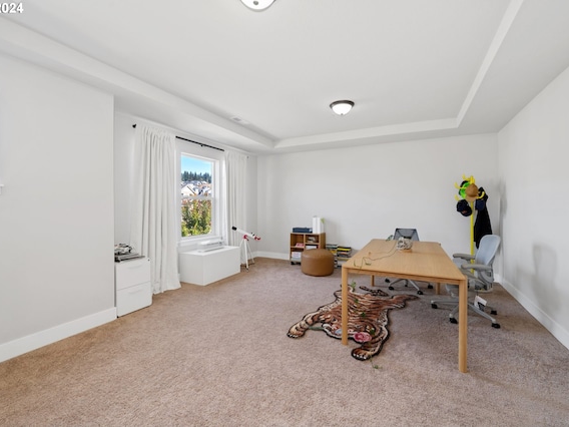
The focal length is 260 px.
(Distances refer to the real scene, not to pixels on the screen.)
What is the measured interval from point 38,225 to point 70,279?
577 mm

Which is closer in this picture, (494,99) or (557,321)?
(557,321)

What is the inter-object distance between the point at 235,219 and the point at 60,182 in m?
3.15

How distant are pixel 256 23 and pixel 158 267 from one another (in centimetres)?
328

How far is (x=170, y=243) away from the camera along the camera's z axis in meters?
4.00

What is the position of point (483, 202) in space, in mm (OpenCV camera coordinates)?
(3088, -163, 3861)

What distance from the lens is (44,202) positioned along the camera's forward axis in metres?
2.45

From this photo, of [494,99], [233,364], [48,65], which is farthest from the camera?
[494,99]

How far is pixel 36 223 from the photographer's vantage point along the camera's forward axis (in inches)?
94.6

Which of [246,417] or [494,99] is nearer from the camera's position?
[246,417]

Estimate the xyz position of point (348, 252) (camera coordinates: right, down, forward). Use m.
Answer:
(1.30, 0.78, 5.18)

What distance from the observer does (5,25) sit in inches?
80.9

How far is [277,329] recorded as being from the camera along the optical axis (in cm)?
259

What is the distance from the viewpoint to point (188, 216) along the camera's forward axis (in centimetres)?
476

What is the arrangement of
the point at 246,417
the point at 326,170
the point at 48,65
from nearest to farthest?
the point at 246,417 < the point at 48,65 < the point at 326,170

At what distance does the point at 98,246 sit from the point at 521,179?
5.04 metres

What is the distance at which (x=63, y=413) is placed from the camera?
1.61 meters

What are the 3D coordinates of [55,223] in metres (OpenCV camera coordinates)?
(-2.09, 0.09, 2.52)

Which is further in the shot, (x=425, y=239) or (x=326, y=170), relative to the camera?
(x=326, y=170)

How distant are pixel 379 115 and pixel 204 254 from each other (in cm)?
350

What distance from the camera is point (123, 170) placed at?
3.60 meters

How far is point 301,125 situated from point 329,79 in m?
1.64

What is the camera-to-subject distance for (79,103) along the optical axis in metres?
2.68
